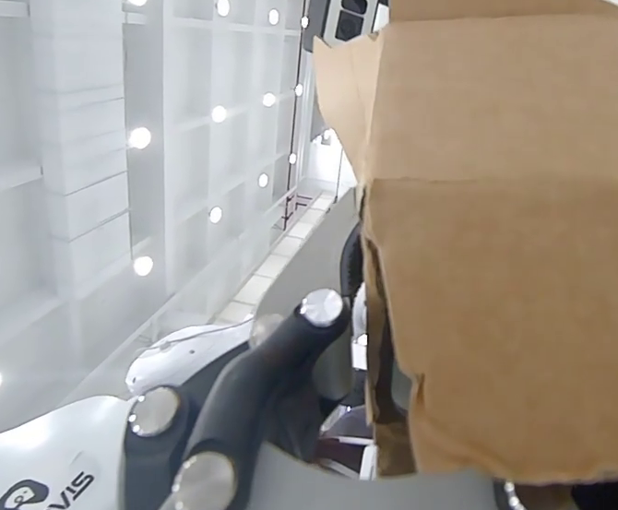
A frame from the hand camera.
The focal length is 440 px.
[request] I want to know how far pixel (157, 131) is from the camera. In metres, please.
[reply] 5.488 metres
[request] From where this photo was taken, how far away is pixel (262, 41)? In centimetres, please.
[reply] 686.9 centimetres
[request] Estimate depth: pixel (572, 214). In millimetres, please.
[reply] 59 millimetres
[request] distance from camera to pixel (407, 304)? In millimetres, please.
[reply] 61 millimetres
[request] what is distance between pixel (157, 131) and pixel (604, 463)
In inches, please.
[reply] 234.6 inches
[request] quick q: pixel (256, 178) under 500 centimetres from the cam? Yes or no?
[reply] no
